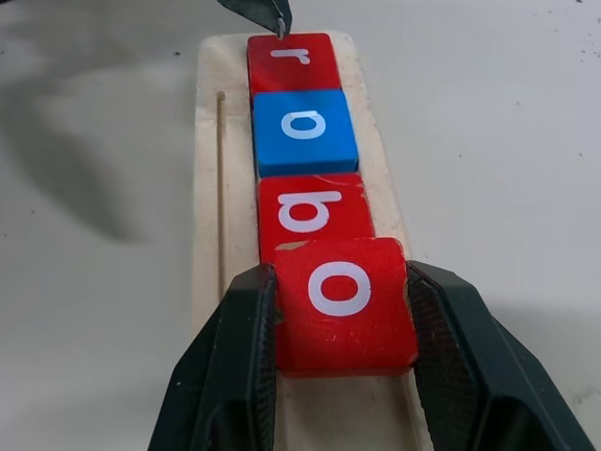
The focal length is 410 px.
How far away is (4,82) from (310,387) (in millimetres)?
151

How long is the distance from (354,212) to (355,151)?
2.2 centimetres

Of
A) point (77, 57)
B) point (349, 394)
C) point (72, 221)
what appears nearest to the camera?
point (349, 394)

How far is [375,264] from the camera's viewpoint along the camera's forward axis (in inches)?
3.64

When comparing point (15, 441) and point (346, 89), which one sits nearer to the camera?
point (15, 441)

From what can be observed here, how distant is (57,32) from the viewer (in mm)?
164

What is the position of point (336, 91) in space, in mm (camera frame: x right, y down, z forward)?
(12, -44, 137)

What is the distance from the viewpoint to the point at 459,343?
2.61 inches

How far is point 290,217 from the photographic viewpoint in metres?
0.11

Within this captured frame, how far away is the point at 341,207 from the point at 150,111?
0.260ft

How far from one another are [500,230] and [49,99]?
15.8cm

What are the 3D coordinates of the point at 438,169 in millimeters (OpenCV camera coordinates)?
(46, -18, 136)

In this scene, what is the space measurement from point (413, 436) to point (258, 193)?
0.239 feet

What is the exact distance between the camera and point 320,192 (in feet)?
0.38

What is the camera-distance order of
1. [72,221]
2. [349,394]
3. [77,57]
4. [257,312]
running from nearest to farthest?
[257,312] → [349,394] → [72,221] → [77,57]

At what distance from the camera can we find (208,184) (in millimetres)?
123

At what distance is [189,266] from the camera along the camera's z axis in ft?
0.37

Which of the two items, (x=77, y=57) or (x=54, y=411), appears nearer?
(x=54, y=411)

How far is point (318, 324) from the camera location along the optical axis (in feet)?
0.28

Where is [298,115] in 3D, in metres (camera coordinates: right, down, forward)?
(0.000, -0.035, 0.130)

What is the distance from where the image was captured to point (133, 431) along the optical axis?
0.09m

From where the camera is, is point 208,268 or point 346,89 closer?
point 208,268

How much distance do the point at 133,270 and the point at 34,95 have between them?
0.08 meters
